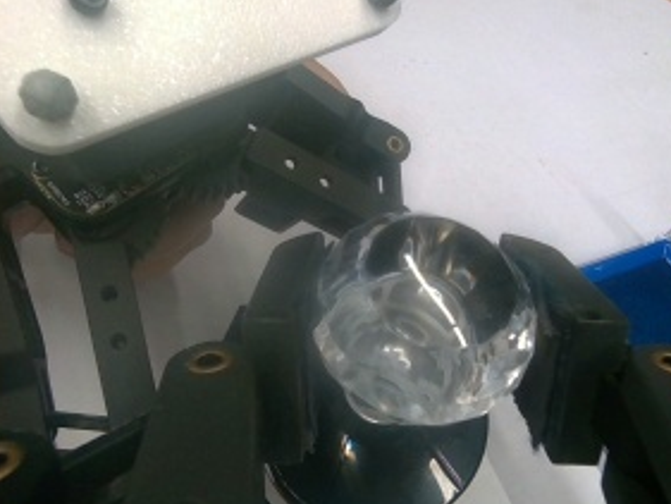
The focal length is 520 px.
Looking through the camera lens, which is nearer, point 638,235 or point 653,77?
point 638,235

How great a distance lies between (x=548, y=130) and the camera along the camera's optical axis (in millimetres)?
304

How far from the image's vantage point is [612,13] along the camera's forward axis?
0.40 m

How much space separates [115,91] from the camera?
66mm

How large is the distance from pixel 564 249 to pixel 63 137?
233 millimetres

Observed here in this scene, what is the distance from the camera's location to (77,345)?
20.8 cm

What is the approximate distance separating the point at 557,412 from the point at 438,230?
34mm

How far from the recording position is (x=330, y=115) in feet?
0.44

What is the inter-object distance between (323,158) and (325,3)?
0.217 feet

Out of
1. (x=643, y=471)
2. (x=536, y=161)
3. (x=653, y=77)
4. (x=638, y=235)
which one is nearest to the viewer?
(x=643, y=471)

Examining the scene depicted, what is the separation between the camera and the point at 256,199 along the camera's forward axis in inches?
5.53

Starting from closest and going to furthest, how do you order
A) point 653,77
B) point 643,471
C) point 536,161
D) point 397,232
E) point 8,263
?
point 643,471
point 397,232
point 8,263
point 536,161
point 653,77

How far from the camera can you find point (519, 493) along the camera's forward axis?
175mm

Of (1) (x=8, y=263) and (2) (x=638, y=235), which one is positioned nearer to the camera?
(1) (x=8, y=263)

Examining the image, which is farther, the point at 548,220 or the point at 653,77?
the point at 653,77

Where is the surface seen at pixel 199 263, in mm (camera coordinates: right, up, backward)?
(-60, -5, -234)

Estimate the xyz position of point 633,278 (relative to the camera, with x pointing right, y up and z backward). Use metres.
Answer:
(0.131, -0.011, -0.218)

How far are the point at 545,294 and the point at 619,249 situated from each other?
196mm

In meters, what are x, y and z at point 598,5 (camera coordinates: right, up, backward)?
(0.212, 0.198, -0.407)

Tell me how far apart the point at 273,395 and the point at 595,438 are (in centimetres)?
5.0

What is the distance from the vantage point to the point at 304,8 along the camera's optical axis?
77mm

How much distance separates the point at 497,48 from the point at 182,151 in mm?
310

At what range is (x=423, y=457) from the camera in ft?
0.31
